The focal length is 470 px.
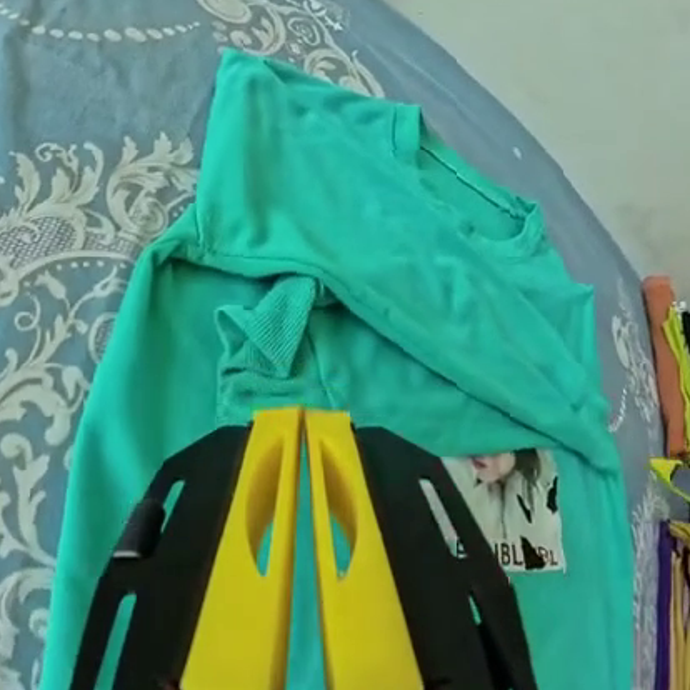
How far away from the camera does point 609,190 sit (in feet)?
3.896

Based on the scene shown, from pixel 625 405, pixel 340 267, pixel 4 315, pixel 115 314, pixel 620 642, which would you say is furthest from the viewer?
pixel 625 405

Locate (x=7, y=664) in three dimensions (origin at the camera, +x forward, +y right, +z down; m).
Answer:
(0.161, -0.175, 0.159)

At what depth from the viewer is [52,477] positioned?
0.222 m

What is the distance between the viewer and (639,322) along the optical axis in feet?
3.771

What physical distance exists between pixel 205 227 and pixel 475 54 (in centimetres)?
96.8

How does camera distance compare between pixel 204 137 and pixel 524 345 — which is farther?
pixel 524 345

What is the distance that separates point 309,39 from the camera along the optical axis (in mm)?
595

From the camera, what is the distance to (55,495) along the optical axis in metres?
0.219

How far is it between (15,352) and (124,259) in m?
0.102

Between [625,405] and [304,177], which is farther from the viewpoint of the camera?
[625,405]

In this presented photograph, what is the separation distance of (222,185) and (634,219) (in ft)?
4.330

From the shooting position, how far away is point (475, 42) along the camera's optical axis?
37.48 inches

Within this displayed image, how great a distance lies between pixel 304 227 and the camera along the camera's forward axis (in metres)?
0.397

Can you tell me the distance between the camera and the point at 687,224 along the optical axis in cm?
119.6

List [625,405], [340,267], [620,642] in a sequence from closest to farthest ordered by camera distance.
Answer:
[340,267] < [620,642] < [625,405]

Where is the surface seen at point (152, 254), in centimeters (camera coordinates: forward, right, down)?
(29.3, -12.6, -6.4)

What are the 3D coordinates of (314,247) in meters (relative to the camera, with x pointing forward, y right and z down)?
(0.387, -0.025, -0.082)

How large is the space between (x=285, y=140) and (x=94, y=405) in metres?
0.326

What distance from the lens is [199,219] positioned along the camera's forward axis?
1.077ft

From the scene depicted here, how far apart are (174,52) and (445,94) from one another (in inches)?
21.15

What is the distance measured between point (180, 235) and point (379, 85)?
1.611ft

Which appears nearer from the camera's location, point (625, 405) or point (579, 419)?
point (579, 419)
